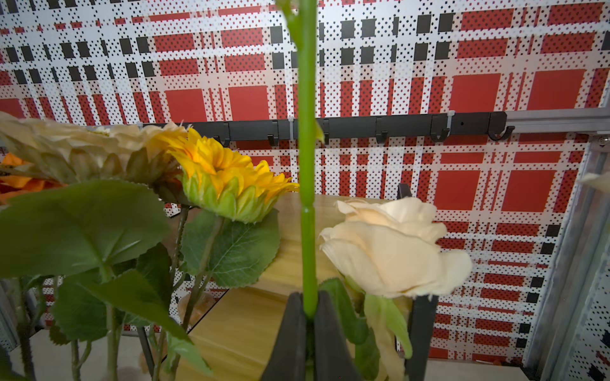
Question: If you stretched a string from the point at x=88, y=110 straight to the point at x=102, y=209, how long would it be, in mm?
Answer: about 438 mm

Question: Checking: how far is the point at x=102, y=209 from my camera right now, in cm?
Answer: about 11.2 cm

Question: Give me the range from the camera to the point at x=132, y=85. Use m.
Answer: about 0.376 m

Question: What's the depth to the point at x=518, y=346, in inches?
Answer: about 17.5 in

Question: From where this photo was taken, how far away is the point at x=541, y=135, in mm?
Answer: about 344 mm

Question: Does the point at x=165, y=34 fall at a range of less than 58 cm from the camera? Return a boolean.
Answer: true

